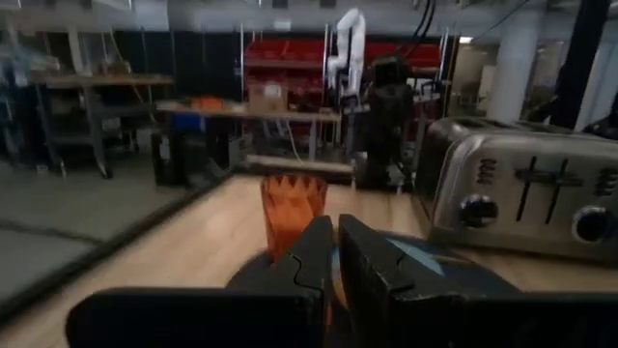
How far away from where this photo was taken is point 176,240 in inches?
19.31

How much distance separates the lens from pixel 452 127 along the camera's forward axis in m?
0.55

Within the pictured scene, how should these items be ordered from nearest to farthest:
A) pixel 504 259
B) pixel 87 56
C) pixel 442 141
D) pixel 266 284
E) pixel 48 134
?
pixel 266 284 < pixel 504 259 < pixel 442 141 < pixel 48 134 < pixel 87 56

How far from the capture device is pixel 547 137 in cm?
44.6

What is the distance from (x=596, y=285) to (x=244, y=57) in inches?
193.48

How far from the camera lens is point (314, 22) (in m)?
4.88

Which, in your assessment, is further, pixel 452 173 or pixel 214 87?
pixel 214 87

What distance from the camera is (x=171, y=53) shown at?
4749mm

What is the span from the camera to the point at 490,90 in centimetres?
525.1

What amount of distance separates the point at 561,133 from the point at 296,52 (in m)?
4.66

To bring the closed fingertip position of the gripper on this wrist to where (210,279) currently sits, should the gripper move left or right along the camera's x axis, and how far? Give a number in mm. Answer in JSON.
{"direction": "left", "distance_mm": 139}

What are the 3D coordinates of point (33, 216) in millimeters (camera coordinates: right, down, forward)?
(-2172, 305, 2419)

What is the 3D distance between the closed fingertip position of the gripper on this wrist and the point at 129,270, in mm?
405

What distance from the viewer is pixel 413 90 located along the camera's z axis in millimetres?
583

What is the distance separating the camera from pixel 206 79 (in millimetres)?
4797

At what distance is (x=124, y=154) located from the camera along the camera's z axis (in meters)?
4.25

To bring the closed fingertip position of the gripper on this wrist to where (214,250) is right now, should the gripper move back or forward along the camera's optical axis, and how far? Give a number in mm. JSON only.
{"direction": "forward", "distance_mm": 358}

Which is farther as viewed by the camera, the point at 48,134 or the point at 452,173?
the point at 48,134

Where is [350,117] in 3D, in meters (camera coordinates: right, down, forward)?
(0.075, -0.115, 0.604)

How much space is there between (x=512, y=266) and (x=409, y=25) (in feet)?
17.53

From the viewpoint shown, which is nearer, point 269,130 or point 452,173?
point 452,173

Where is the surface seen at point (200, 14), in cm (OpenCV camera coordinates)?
(-172.7, -252.7, 484.2)

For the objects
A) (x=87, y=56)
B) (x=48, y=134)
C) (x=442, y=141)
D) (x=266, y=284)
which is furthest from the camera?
(x=87, y=56)

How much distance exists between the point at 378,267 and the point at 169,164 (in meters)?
3.34

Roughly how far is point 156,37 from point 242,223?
17.152ft

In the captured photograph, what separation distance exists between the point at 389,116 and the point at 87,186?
346.1 centimetres

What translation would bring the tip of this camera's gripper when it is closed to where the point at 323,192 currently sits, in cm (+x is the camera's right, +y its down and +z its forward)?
(0.5, 0.1, 29.6)
